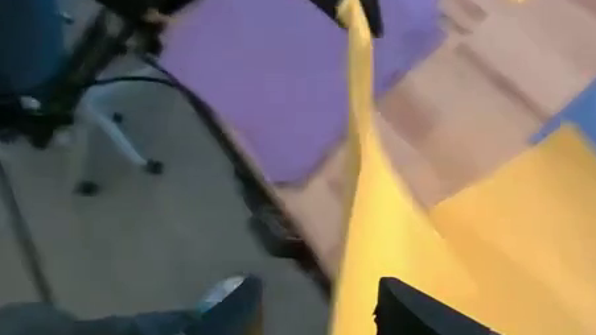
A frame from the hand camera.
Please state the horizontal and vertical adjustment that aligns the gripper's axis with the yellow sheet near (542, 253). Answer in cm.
19.7 centimeters right and 8.8 centimeters down

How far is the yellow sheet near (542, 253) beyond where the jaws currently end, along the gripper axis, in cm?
22.0 centimeters

